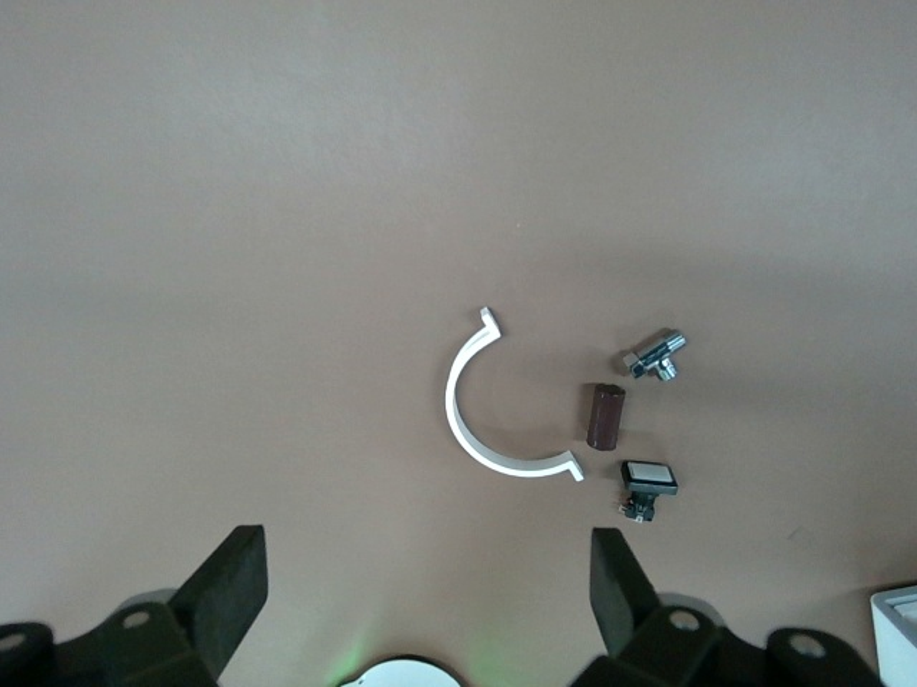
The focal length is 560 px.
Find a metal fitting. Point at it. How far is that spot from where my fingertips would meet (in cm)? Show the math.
Where the fingertips would meet: pixel (428, 559), depth ≈ 16.4 cm
Metal fitting: pixel (654, 357), depth ≈ 52.3 cm
Forward = object depth − fingertip depth = 52.3 − 16.4 = 35.9 cm
Right of the fingertips ≈ 19.1 cm
Down from the fingertips ≈ -5.5 cm
Straight-line distance = √(forward² + right² + down²) = √(35.9² + 19.1² + (-5.5)²) = 41.0 cm
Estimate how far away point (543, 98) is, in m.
0.481
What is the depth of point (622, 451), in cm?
57.4
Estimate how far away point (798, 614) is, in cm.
61.8
